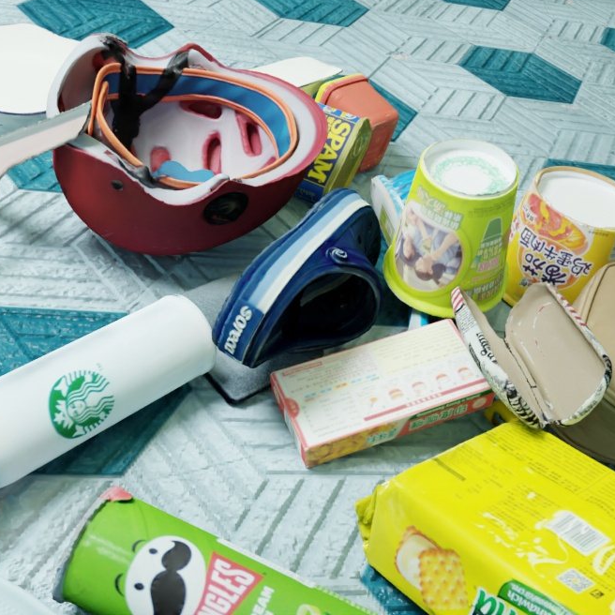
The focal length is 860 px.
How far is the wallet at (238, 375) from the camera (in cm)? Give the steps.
Edges: (205, 283), (268, 387)
True span across the view: about 10.0 cm
Apparent span = sqrt((268 - 205)^2 + (387 - 283)^2) = 122 px
Distance from the camera = focal length * true span / apparent span = 860 * 10.0 / 122 = 70.5 cm
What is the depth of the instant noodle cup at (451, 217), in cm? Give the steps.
Edges: (450, 140), (450, 317)
True span across the view: about 15.0 cm
Apparent span = 317 - 140 = 177 px
Distance from the camera = focal length * true span / apparent span = 860 * 15.0 / 177 = 72.9 cm
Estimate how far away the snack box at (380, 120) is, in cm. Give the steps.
Edges: (327, 81), (377, 165)
True span across the view: about 10.9 cm
Apparent span = sqrt((377 - 327)^2 + (165 - 81)^2) = 98 px
Distance from the camera = focal length * true span / apparent span = 860 * 10.9 / 98 = 95.7 cm
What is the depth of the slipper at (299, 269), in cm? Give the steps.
Edges: (222, 352), (375, 215)
True span across the view: about 16.3 cm
Apparent span = sqrt((375 - 222)^2 + (352 - 215)^2) = 205 px
Distance from the camera = focal length * true span / apparent span = 860 * 16.3 / 205 = 68.4 cm
